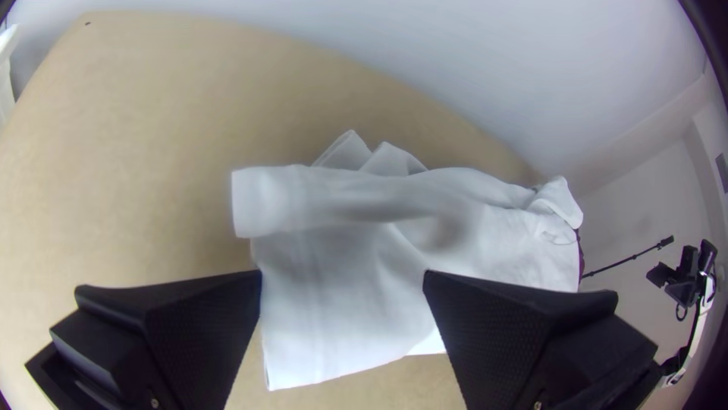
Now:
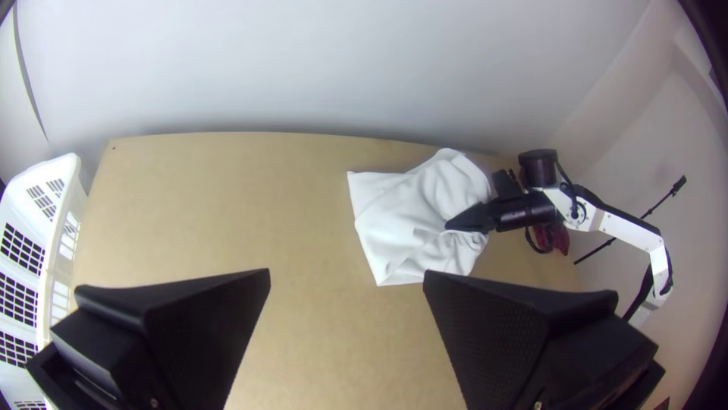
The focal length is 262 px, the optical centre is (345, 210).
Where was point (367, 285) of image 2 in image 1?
hidden
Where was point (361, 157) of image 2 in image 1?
[472, 144]
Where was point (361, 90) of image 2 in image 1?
[466, 61]
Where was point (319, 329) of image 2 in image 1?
hidden
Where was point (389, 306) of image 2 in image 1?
hidden
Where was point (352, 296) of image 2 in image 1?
hidden
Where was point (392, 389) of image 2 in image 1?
out of view
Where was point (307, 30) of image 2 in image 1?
out of view
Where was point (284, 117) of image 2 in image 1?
[365, 56]
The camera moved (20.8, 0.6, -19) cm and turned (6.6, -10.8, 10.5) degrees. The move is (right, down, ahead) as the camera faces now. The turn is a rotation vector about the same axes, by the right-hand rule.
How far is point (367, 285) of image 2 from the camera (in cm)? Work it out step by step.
In image 1: hidden, so can't triangulate
Estimated depth ≈ 37.7 cm
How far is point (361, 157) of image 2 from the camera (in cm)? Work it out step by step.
In image 1: (472, 144)
Lens distortion: too large to triangulate
Estimated depth ≈ 51.9 cm
